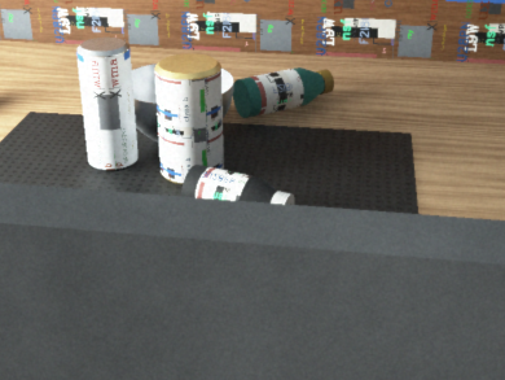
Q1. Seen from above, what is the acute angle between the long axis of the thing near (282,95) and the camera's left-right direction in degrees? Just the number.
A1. 28

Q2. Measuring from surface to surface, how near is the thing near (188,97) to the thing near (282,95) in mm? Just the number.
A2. 106

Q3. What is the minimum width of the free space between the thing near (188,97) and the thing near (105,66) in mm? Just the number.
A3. 31

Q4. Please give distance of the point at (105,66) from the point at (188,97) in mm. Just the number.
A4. 92

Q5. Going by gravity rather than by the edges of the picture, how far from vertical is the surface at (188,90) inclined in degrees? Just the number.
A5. 0

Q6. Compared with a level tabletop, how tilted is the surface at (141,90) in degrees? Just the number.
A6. 70

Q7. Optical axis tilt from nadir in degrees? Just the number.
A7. 61

